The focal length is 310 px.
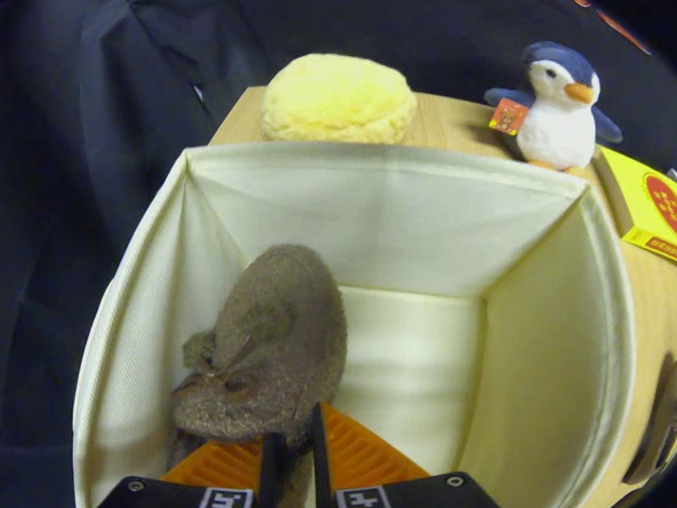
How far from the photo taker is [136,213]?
0.640 meters

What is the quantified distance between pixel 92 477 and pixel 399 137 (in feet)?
1.196

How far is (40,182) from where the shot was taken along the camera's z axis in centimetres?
35.4

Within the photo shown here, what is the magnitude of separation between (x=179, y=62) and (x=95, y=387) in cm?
72.8

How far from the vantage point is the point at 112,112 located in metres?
0.439

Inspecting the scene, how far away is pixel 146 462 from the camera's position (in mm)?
95

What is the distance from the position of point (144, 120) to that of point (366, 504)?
0.761m

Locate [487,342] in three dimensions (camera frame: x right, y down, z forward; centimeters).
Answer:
(12.2, 7.7, 22.2)

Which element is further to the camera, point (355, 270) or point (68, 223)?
point (68, 223)

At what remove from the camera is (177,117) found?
0.592 meters

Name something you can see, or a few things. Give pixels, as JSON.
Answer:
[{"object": "brown fuzzy shoe", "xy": [263, 346]}, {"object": "cream storage box", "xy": [605, 308]}]

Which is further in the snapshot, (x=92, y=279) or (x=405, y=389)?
(x=92, y=279)

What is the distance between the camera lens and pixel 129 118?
487 millimetres

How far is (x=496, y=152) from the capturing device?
350mm

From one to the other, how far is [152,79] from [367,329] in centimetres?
68.7

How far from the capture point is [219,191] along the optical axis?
0.493ft

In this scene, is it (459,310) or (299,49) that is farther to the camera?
(299,49)

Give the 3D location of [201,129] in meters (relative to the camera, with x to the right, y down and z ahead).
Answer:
(-0.325, -0.366, 0.668)
